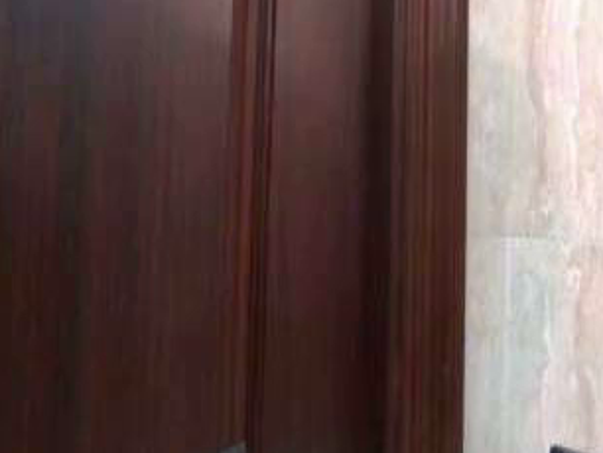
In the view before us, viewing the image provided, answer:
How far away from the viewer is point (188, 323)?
680 millimetres

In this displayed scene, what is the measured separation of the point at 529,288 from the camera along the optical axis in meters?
0.641

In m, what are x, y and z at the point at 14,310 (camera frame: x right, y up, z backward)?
(-0.277, -0.062, -0.659)

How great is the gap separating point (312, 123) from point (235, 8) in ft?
0.404

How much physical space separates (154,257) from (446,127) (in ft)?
1.023

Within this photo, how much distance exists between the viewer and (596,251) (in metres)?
0.652

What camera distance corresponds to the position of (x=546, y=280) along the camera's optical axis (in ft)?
2.110

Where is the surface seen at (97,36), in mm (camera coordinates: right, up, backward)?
(-206, 145, -690)

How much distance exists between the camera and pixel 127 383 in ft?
2.193

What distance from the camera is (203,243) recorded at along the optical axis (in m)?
0.689

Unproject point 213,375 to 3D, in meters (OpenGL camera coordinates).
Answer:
(-0.089, -0.117, -0.680)

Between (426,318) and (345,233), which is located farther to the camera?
(345,233)

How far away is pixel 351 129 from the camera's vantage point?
72.3cm

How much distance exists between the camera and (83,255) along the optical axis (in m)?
0.672

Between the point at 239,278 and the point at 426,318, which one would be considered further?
the point at 239,278

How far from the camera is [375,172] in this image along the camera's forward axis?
27.31 inches

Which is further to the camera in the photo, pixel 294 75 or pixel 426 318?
pixel 294 75

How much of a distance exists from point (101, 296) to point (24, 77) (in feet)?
0.589

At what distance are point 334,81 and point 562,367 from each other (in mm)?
336

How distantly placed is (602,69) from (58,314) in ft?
1.946

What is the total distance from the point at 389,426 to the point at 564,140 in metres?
0.289
